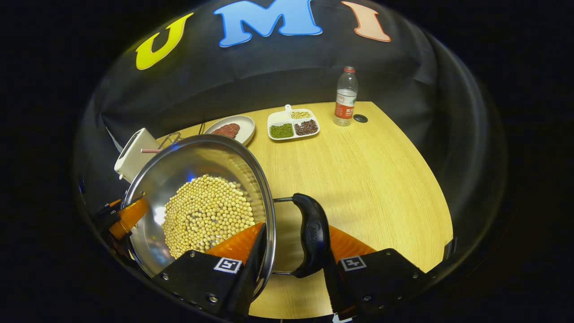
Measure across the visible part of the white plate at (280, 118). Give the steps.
True size ≈ 15.9 cm
Opposite edges: (267, 125), (316, 117)
Size in the image = sqrt((316 - 267)^2 + (125 - 117)^2) = 50 px
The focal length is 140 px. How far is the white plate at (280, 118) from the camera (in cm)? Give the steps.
Depth = focal length * true size / size in the image = 140 * 15.9 / 50 = 44.5 cm
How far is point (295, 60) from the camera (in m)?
0.360
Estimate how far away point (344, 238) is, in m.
0.097
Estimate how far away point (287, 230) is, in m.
0.242
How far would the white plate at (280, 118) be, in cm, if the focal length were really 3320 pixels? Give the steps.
Depth = focal length * true size / size in the image = 3320 * 15.9 / 50 = 1055.8 cm
